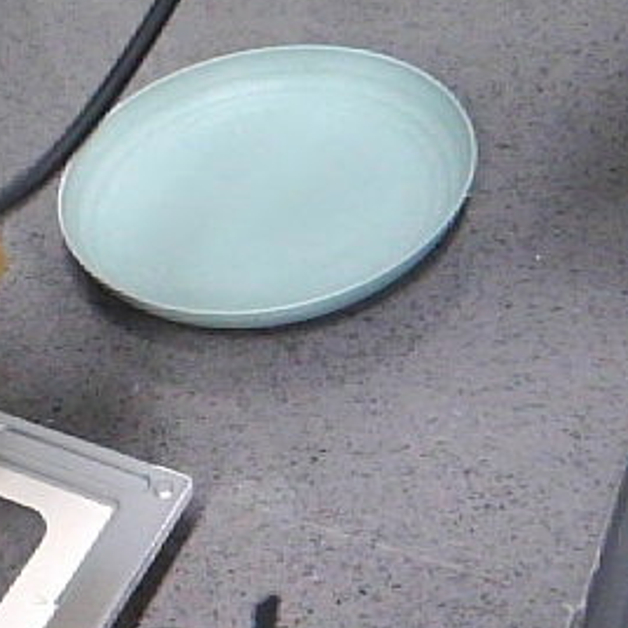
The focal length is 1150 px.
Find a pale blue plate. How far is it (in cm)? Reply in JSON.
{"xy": [263, 188], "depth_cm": 56.9}
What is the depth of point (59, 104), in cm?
66.0
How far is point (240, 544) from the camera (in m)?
0.44
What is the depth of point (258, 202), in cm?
56.3
